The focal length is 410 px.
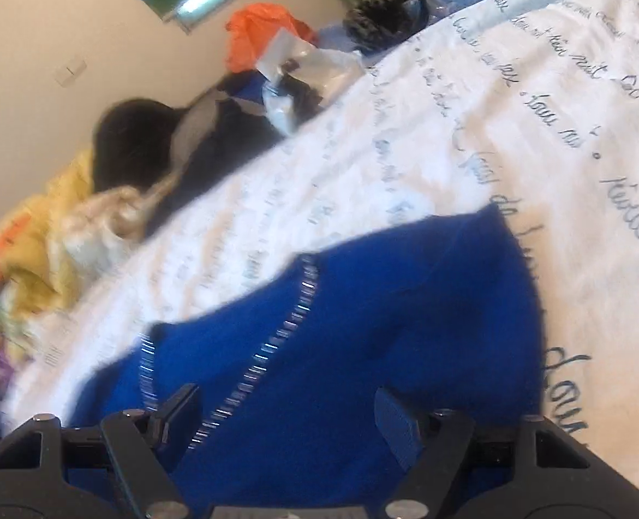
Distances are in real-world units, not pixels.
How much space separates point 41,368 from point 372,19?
0.88 metres

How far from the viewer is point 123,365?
0.36 meters

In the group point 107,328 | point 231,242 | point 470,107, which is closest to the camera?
point 470,107

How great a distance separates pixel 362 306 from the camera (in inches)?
8.40

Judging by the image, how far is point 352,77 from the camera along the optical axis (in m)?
0.62

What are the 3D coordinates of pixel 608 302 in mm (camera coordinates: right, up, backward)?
(117, -14, -134)

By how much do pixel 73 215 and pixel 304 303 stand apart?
710mm

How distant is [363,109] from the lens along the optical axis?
44.5cm

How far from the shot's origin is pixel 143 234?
0.72 meters

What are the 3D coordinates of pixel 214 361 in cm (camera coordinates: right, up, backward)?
(-7.3, -7.1, -27.2)

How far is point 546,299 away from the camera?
0.15 meters

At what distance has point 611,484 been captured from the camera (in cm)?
5.2

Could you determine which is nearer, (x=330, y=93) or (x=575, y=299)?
(x=575, y=299)

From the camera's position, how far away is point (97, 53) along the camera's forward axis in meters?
1.69

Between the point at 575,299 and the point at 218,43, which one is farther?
the point at 218,43

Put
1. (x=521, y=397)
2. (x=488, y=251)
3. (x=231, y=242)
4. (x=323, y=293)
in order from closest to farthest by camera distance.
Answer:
(x=521, y=397) → (x=488, y=251) → (x=323, y=293) → (x=231, y=242)

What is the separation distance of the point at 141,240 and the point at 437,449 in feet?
2.39

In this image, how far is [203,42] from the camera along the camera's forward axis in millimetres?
1869

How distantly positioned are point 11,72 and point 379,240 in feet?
7.58

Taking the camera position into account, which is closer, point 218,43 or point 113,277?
point 113,277

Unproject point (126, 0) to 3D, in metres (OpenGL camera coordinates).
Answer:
(-0.952, 1.375, -1.636)

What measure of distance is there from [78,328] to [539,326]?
0.65 metres

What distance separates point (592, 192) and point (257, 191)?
368 millimetres
